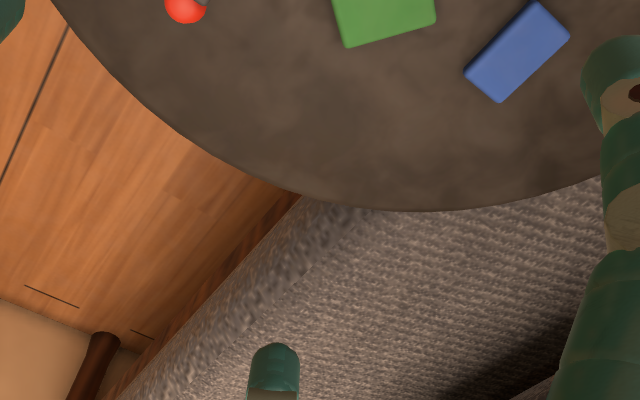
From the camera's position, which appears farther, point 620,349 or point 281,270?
point 281,270

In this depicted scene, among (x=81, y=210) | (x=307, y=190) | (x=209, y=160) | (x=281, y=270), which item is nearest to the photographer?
(x=307, y=190)

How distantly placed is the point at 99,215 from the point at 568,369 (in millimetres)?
1066

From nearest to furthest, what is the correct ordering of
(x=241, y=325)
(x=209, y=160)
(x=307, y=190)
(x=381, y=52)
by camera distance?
(x=381, y=52), (x=307, y=190), (x=241, y=325), (x=209, y=160)

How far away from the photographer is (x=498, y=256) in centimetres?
45.4

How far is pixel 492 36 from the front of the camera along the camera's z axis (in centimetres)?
32.7

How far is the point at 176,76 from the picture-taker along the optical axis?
0.35 meters

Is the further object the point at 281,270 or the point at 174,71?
the point at 281,270

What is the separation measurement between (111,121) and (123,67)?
0.59 meters

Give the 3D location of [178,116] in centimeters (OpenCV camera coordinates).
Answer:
(-10.5, -6.2, 36.6)

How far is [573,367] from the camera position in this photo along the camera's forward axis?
60 millimetres

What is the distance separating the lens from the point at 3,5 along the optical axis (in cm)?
9.8

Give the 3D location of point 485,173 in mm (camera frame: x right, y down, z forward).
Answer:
(132, -21, 393)

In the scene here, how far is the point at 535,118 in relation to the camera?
14.31 inches

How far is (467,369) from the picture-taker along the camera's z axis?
22.04 inches

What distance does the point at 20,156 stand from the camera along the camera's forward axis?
0.93 metres

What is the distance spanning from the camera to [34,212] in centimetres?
100.8

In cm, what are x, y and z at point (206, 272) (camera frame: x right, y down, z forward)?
(-25.6, 16.3, 110.7)

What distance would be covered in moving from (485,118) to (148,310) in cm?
103.5

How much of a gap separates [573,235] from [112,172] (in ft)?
2.66

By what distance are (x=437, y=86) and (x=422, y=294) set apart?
222mm

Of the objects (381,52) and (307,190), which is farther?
(307,190)

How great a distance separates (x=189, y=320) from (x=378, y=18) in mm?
488
